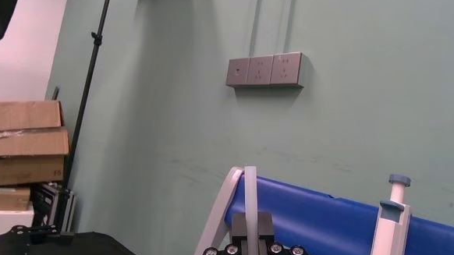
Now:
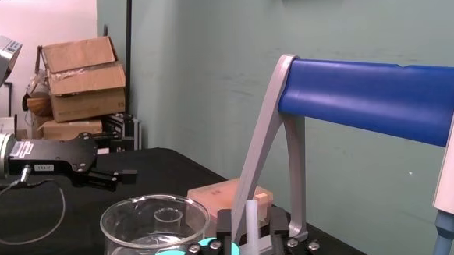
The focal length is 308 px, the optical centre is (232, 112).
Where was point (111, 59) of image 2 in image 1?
[57, 124]
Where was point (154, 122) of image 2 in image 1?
[91, 197]
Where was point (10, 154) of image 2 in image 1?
out of view
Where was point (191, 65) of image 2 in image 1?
[141, 143]
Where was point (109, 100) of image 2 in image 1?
[45, 167]
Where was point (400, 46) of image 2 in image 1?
[335, 156]
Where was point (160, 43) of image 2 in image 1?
[112, 116]
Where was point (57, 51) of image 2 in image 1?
out of view
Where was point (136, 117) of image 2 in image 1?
[73, 189]
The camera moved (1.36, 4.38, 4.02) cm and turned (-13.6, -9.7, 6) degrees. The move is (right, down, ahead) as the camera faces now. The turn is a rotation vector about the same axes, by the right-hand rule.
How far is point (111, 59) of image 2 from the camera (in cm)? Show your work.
Same point in image 1: (57, 124)
Lens distortion: small
Corrected for the turn = (57, 124) rotated by (13.6, 9.7, -6) degrees = (117, 67)
Disparity in y = 67 - 59 = 8 px, too small to triangulate
Estimated depth ≈ 178.8 cm
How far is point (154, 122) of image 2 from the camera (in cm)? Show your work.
Same point in image 1: (91, 197)
Lens distortion: small
Corrected for the turn = (91, 197) rotated by (13.6, 9.7, -6) degrees = (159, 129)
Disparity in y = 129 - 122 = 7 px, too small to triangulate
Estimated depth ≈ 165.9 cm
